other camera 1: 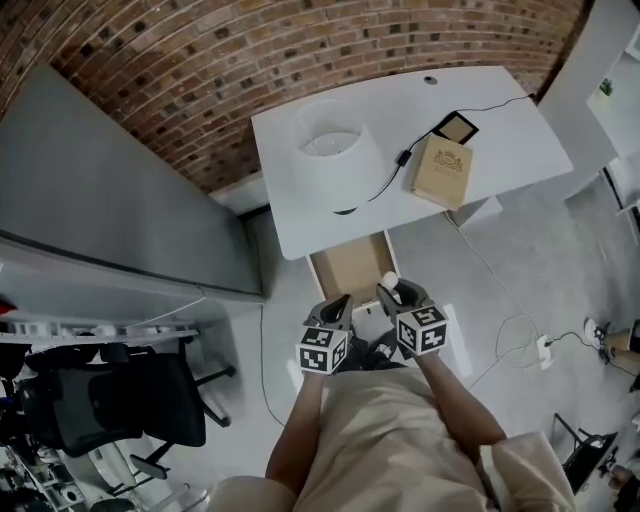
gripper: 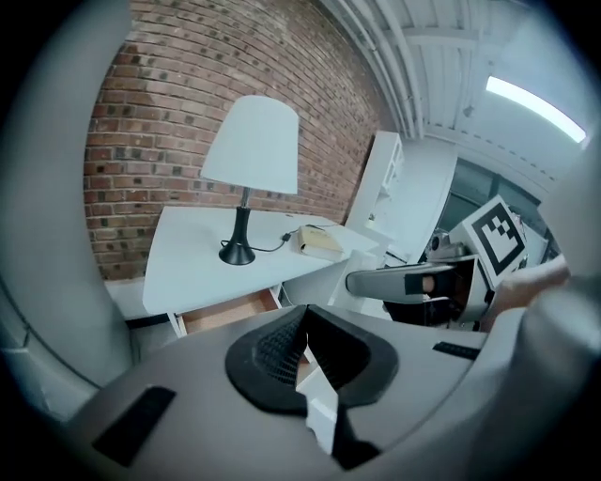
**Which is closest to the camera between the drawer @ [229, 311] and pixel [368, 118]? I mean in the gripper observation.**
drawer @ [229, 311]

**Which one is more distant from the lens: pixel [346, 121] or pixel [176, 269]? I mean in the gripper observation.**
pixel [346, 121]

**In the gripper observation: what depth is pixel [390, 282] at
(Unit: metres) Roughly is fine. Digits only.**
0.12

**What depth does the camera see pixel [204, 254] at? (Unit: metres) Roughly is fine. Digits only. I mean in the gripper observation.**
0.32

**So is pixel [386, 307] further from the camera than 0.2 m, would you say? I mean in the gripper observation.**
No

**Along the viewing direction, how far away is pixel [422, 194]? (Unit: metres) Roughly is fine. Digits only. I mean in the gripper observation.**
1.94

